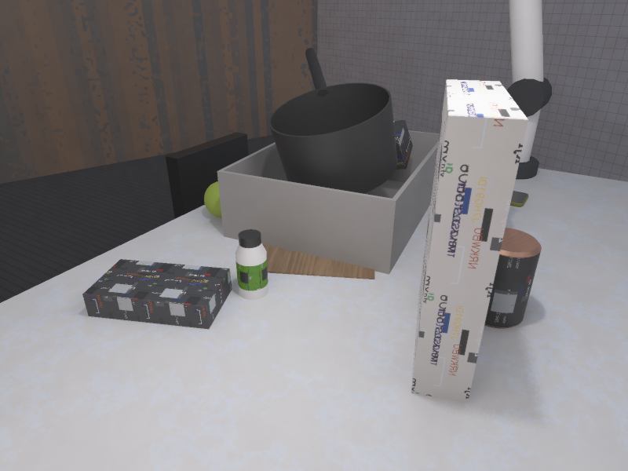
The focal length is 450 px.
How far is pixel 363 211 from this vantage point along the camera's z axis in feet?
2.167

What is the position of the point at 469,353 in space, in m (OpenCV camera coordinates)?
(0.150, 0.114, 0.437)

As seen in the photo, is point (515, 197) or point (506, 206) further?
point (515, 197)

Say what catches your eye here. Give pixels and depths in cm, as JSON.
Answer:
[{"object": "box", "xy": [465, 232], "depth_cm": 38.5}, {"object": "pot", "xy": [343, 150], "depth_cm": 66.8}, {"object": "bottle", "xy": [251, 265], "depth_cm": 60.3}]

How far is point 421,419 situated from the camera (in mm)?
447

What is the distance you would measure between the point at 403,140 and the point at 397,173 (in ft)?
0.473

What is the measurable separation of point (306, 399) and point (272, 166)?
52.9cm

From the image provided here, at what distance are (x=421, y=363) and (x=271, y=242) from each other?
0.370 m

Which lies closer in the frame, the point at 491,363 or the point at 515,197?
the point at 491,363

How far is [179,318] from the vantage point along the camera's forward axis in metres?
0.569

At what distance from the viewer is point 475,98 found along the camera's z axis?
15.94 inches

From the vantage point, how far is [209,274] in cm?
61.9

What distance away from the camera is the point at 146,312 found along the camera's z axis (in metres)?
0.574

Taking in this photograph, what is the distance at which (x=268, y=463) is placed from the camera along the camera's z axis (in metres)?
0.404

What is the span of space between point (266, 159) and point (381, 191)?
0.883ft

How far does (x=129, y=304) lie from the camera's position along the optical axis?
573mm

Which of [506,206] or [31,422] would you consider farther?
[31,422]

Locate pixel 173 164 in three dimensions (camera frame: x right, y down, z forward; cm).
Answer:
(-60.0, -30.4, 194.5)
